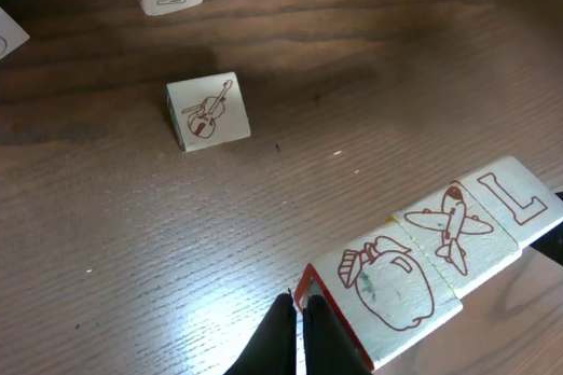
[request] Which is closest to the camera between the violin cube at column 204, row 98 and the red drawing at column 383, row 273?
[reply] the red drawing
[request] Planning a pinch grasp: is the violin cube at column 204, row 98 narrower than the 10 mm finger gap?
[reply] no
